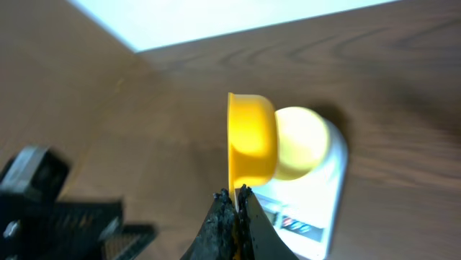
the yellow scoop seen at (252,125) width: 0.024 meters.
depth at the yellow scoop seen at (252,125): 0.107 meters.
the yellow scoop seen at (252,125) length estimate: 0.046 meters.
